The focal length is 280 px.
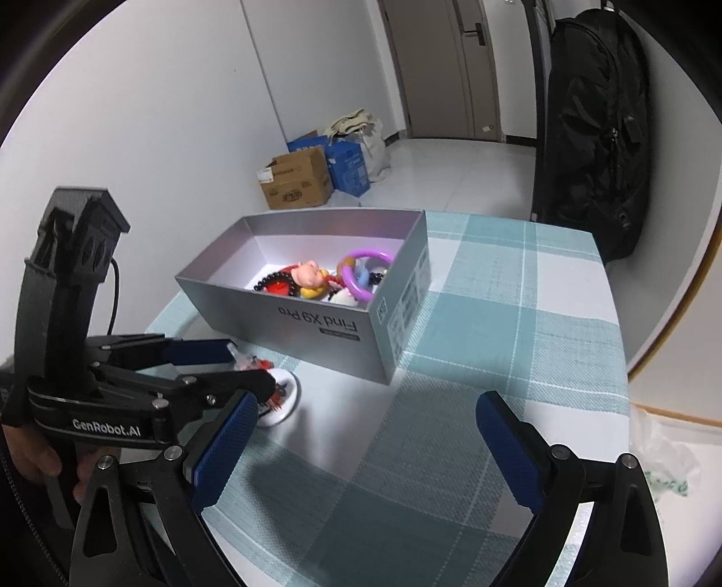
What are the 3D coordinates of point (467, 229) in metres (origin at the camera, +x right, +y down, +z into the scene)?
(0.099, -0.084, 0.257)

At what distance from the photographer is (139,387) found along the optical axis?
9.0 centimetres

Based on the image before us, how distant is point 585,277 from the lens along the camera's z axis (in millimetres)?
177

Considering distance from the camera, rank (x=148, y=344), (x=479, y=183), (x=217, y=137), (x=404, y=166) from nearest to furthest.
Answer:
(x=148, y=344) < (x=217, y=137) < (x=479, y=183) < (x=404, y=166)

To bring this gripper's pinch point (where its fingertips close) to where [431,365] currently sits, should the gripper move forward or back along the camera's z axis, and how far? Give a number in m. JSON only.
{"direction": "forward", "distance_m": 0.033}

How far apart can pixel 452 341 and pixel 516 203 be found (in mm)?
1201

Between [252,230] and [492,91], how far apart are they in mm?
2296

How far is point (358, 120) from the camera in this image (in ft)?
3.764

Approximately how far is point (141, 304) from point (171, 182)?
0.450 meters

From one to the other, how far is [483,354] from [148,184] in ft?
3.502

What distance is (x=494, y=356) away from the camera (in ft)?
0.511

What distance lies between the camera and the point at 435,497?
109 mm

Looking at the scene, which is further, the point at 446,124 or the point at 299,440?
the point at 446,124

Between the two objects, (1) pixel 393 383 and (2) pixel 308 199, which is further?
(2) pixel 308 199

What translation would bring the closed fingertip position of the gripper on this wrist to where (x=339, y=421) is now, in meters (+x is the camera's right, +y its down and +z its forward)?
(-0.017, 0.024, 0.019)

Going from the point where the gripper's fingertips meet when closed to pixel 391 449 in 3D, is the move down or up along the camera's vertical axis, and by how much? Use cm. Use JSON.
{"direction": "down", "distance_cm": 3.3}

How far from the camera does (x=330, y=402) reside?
159mm

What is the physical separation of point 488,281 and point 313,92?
62.59 inches

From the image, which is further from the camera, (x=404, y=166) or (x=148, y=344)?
(x=404, y=166)

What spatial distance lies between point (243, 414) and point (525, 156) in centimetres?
215.2

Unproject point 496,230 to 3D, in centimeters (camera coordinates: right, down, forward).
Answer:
(12.7, -8.2, 24.5)

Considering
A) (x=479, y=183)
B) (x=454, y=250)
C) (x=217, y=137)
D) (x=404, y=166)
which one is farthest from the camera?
(x=404, y=166)

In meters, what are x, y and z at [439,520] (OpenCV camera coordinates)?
(0.033, 0.096, 0.100)

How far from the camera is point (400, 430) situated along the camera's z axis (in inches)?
5.44

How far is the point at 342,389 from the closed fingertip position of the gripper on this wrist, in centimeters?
3.9

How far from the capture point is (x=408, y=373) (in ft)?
0.531

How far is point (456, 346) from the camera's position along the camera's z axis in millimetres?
167
